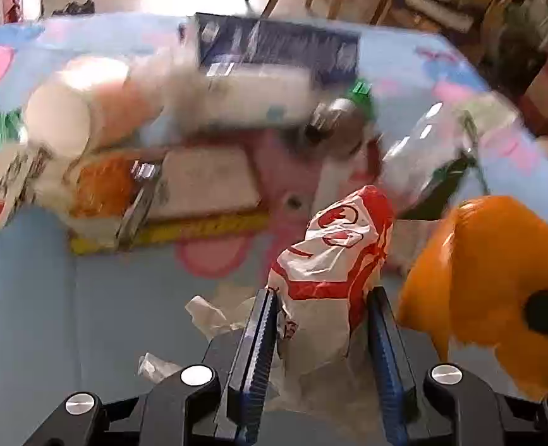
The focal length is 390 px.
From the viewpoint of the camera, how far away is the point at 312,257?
104 mm

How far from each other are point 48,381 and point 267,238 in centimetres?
16.1

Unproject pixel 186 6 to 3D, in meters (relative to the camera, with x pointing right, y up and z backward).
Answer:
(-0.561, 1.290, -2.057)

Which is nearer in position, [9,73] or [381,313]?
[381,313]

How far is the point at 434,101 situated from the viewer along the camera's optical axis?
1.420 ft

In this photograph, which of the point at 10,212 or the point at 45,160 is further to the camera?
the point at 45,160

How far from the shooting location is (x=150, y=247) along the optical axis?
22.8 cm

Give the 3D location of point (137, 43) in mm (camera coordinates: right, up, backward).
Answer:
(-150, 187, -366)

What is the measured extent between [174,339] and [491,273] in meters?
0.16

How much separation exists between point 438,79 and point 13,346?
0.55 metres

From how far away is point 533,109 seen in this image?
1.24 metres

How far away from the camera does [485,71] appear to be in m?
1.57

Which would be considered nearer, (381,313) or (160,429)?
(160,429)

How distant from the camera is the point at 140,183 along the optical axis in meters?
0.19

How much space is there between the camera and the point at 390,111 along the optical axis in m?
0.39

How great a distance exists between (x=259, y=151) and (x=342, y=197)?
84 mm

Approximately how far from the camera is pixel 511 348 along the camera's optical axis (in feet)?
0.44

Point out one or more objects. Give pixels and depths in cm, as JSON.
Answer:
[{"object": "paper cup", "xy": [76, 111], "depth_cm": 19.9}, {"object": "dark blue carton", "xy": [277, 47], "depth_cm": 25.3}, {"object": "can", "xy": [341, 116], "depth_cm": 27.9}, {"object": "flat snack box", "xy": [202, 186], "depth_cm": 23.3}, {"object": "crumpled red-and-white wrapper", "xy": [341, 237], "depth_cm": 10.7}, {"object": "orange peel", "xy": [493, 274], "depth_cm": 12.8}]
